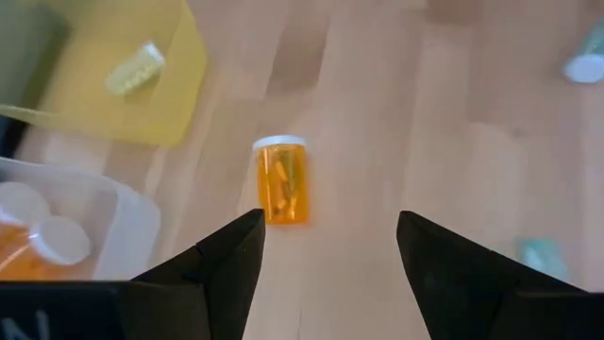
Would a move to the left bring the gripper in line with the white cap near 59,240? Yep
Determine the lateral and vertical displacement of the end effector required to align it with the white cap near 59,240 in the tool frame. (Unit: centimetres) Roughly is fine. Left: 22 cm, then down: 8 cm
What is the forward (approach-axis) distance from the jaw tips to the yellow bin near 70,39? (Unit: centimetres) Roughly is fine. Approximately 26 cm
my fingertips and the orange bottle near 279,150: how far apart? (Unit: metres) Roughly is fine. Approximately 0.14 m
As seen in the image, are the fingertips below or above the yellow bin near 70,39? Below
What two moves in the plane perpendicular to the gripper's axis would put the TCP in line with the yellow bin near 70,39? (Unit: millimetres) Left: 267 mm, then up: 81 mm
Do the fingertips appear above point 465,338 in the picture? Yep
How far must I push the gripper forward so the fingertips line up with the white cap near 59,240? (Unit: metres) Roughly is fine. Approximately 0.12 m
